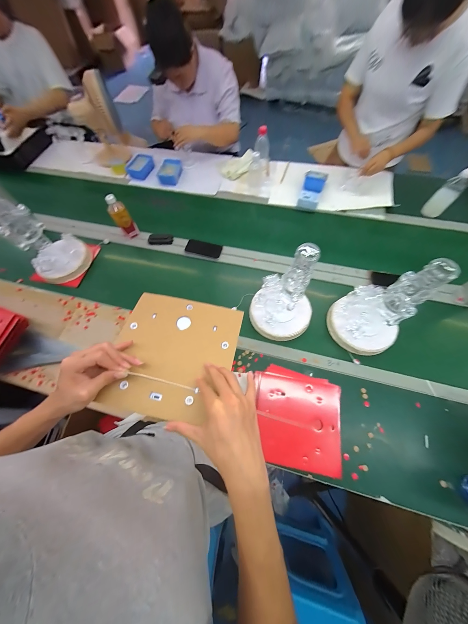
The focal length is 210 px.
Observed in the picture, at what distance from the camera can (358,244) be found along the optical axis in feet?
3.28

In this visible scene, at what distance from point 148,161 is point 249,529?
1414mm

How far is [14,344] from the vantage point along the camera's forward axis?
2.378 feet

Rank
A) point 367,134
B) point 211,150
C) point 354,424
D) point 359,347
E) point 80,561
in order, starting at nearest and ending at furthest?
1. point 80,561
2. point 354,424
3. point 359,347
4. point 367,134
5. point 211,150

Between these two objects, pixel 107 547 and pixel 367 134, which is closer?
pixel 107 547

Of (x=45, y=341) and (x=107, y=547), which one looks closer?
(x=107, y=547)

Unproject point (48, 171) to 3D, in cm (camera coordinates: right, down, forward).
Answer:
(-109.9, -82.9, 123.6)

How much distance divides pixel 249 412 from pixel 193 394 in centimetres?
10.4

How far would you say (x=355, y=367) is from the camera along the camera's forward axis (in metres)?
0.67

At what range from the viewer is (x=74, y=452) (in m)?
0.27

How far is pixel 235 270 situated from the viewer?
2.910 ft

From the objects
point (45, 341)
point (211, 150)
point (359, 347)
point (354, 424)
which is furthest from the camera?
point (211, 150)

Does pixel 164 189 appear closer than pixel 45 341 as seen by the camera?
No

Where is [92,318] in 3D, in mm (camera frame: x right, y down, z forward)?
(-529, 24, 783)

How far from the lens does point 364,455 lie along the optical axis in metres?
0.58

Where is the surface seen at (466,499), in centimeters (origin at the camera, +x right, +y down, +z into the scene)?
(58.9, 47.5, 52.8)

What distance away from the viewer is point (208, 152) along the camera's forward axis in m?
1.23

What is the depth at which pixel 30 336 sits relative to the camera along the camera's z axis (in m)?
0.75

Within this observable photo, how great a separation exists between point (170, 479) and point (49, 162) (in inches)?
72.31

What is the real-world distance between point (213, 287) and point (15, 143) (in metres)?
1.52

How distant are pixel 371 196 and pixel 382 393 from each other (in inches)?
36.10

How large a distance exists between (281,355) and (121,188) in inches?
46.04

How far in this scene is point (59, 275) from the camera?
82.2 centimetres
